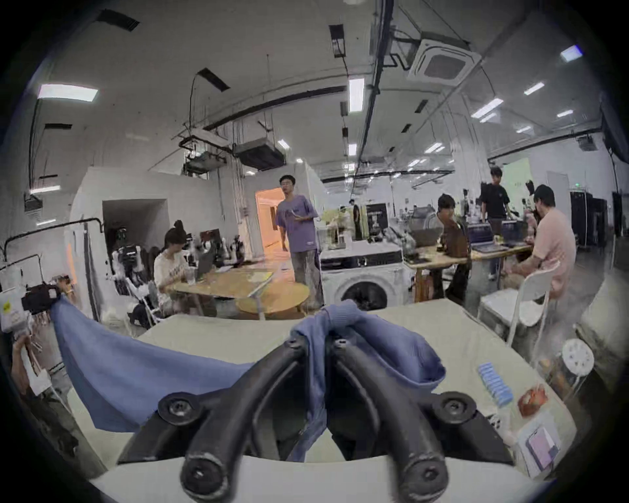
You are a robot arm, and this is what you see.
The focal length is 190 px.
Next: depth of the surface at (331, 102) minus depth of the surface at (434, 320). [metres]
~4.39 m

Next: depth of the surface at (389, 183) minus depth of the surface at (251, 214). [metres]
~1.26 m

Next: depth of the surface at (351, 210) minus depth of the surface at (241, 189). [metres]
~0.96 m

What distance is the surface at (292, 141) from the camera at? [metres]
~7.43 m

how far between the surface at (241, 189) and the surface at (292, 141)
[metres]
~3.51 m

